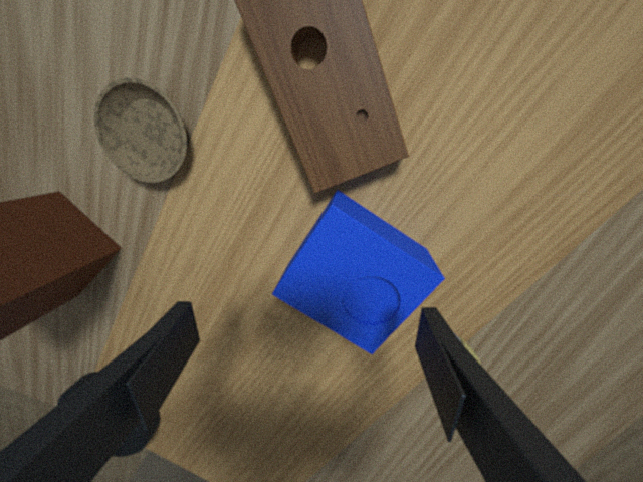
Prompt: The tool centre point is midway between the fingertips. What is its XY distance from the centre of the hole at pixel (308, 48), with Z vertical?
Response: Approximately 11 centimeters.

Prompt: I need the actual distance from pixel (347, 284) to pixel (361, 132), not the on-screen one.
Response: Approximately 8 centimeters.

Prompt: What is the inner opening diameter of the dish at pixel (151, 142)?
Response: Approximately 5 centimeters.

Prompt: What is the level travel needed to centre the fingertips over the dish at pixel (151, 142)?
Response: Approximately 13 centimeters.

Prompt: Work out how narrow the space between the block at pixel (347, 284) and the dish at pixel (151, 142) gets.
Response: Approximately 9 centimeters.

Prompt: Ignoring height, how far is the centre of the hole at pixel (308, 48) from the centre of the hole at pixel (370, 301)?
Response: Approximately 13 centimeters.

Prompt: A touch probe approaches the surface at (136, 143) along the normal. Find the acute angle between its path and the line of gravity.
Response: Approximately 0 deg.

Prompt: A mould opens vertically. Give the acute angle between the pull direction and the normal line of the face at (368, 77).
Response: Approximately 0 deg.

